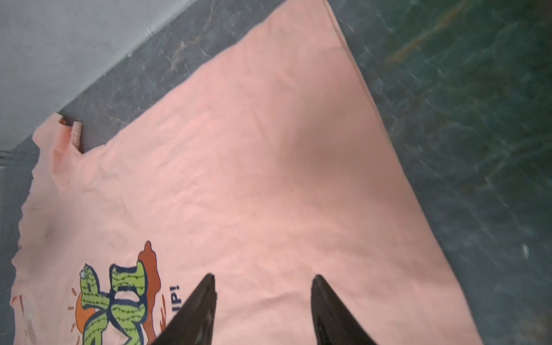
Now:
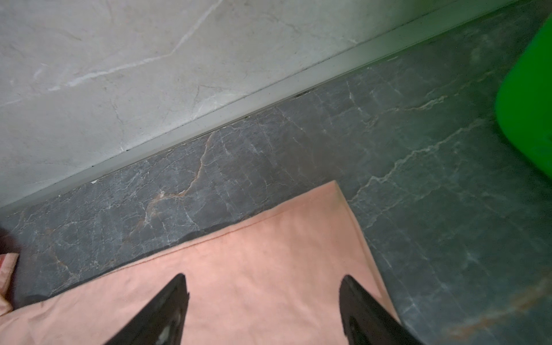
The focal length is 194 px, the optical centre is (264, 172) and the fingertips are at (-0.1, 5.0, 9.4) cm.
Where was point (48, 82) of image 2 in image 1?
out of view
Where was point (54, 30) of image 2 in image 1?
out of view
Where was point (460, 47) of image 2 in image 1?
out of view
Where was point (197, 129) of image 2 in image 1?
out of view
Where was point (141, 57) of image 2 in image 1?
out of view
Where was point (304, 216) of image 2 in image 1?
[290, 14]
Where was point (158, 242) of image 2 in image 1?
[182, 78]
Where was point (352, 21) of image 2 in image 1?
out of view
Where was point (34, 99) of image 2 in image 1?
out of view
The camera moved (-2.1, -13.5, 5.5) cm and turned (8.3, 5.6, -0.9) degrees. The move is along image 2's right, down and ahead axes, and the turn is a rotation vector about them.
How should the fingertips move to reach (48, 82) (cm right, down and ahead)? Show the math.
Same point in image 1: out of view, so can't triangulate
Depth by eye ≈ 14.8 cm
Right of the camera ≈ -16.5 cm
Down from the camera ≈ -6.5 cm
From the fingertips = (right, down, depth) - fingertips = (-16.5, -6.5, 14.8) - (-0.1, 5.0, 9.4) = (-16.4, -11.5, 5.4) cm
Between the fingers? no
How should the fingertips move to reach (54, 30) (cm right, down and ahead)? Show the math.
Same point in image 1: out of view, so can't triangulate
Depth by eye ≈ 11.9 cm
Right of the camera ≈ -12.9 cm
Down from the camera ≈ -8.3 cm
From the fingertips = (right, down, depth) - fingertips = (-12.9, -8.3, 11.9) - (-0.1, 5.0, 9.4) = (-12.8, -13.3, 2.5) cm
Between the fingers? no
